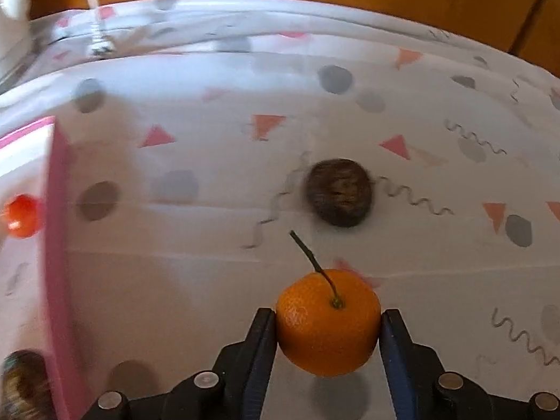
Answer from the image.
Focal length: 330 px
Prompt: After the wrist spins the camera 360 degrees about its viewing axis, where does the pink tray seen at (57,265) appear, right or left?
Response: Left.

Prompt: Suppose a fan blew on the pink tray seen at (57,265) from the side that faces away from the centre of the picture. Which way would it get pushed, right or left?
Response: Right.

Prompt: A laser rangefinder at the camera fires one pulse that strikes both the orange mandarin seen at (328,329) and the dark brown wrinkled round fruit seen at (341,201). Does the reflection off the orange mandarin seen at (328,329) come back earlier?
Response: Yes.

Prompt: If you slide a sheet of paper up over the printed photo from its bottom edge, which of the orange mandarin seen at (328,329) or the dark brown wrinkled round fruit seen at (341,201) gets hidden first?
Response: The orange mandarin.

